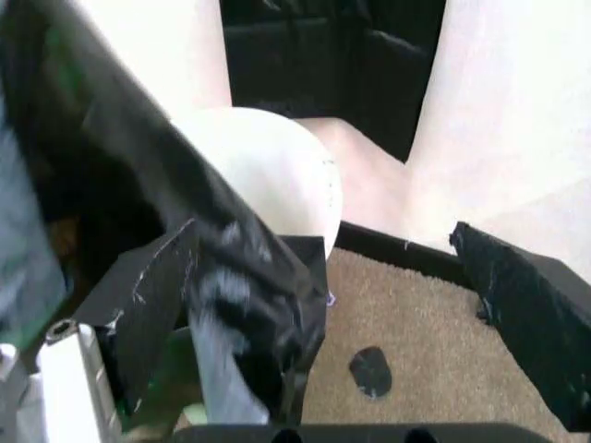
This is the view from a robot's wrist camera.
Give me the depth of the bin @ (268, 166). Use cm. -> Approximately 41.6 cm.
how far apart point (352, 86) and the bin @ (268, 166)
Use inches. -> That's roughly 6.2 in.
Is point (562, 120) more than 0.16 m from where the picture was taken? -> Yep.
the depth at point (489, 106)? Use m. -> That's 0.412 m.
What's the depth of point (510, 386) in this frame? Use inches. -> It's roughly 18.6 in from the lens.
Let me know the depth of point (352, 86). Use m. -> That's 0.445 m.
